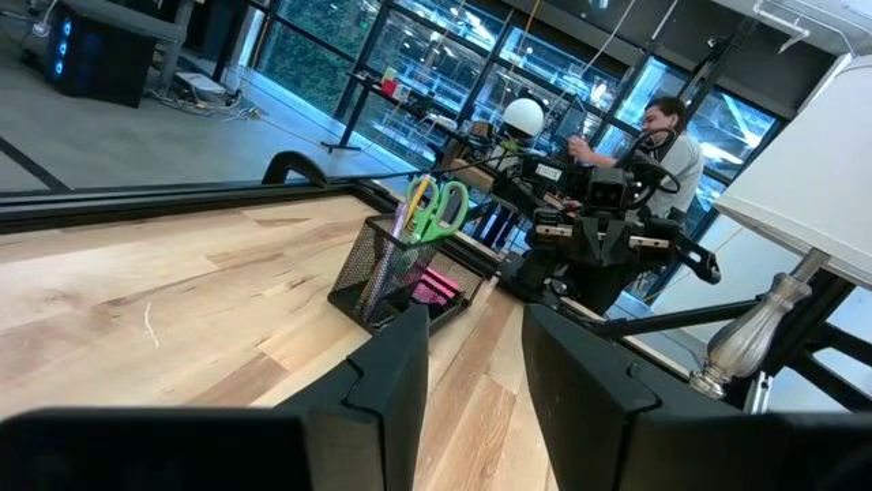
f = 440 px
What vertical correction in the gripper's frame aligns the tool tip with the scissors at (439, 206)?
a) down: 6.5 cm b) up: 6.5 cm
a
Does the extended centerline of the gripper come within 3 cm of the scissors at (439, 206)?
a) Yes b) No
b
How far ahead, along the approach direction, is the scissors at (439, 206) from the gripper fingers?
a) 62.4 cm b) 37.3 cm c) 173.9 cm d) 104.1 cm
b
